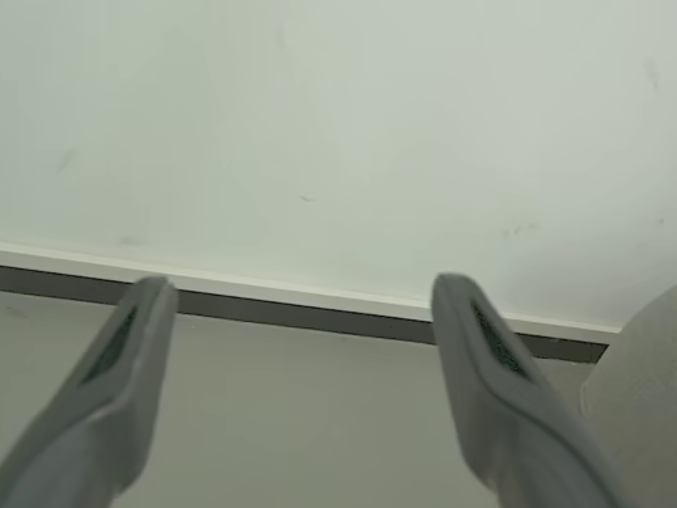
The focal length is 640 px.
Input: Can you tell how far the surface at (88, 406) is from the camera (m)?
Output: 0.078 m
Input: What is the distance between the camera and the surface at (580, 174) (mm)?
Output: 820 mm
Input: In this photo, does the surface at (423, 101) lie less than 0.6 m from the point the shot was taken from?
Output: No
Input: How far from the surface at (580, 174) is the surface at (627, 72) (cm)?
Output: 13.2 cm
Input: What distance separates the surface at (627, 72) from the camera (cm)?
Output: 74.9 cm
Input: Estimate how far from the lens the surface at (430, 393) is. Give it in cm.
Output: 85.8 cm
